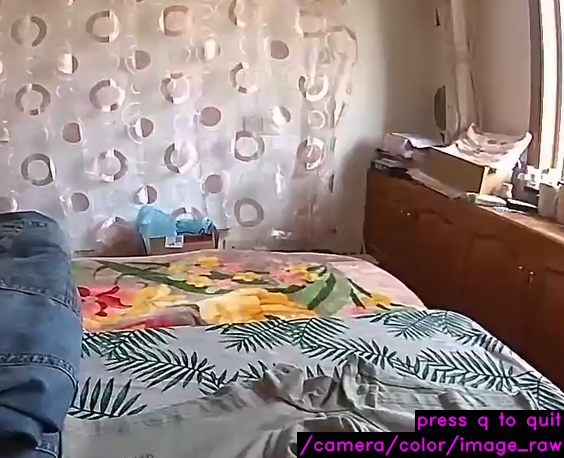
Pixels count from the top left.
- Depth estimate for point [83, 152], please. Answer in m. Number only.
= 2.00
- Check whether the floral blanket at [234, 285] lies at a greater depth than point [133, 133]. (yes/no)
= No
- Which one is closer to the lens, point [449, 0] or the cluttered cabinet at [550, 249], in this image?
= cluttered cabinet at [550, 249]
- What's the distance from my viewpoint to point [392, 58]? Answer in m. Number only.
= 2.39
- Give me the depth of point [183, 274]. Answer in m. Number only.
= 1.41
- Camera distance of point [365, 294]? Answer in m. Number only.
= 1.40
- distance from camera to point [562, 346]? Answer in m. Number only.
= 1.38
